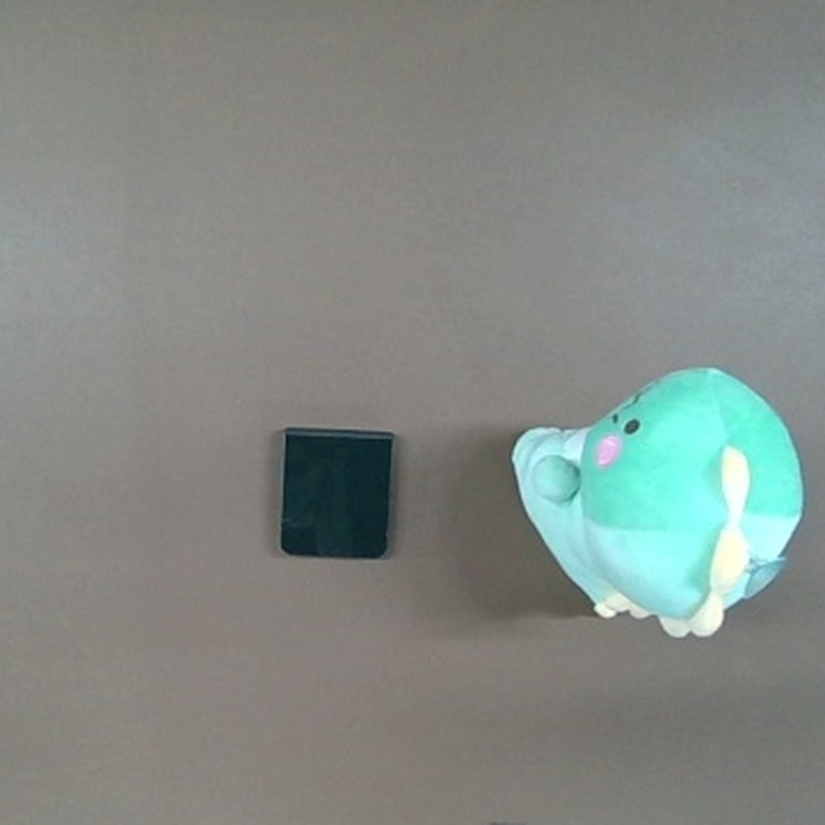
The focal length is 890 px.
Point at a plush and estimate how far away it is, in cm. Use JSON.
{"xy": [666, 508], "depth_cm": 41.8}
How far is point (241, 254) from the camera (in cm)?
57.6
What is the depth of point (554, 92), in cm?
55.6
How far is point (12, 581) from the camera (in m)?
0.61
